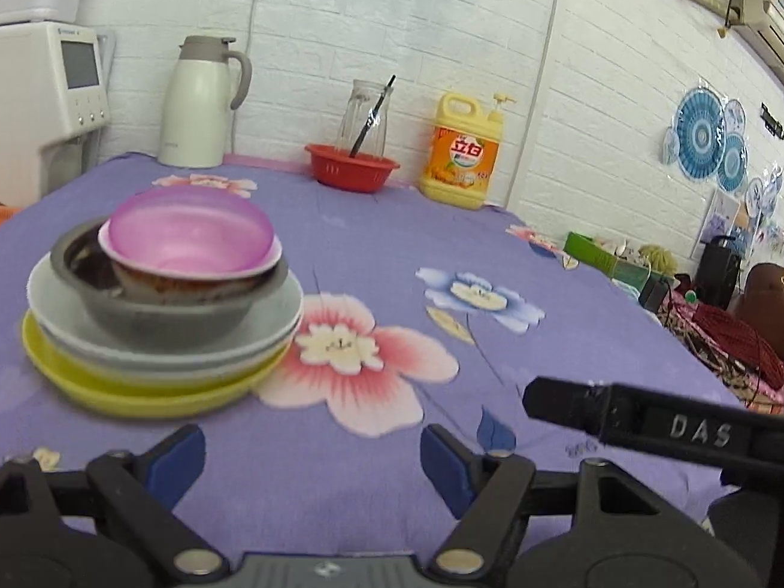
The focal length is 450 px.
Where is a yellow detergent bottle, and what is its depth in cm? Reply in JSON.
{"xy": [468, 137], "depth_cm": 82.9}
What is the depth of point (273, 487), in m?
0.198
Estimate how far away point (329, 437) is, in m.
0.235
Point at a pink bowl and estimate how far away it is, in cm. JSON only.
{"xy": [189, 232], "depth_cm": 27.1}
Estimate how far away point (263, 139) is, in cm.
89.4
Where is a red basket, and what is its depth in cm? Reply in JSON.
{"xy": [332, 166], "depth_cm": 77.1}
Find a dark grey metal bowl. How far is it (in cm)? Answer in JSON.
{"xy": [79, 261], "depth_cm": 23.4}
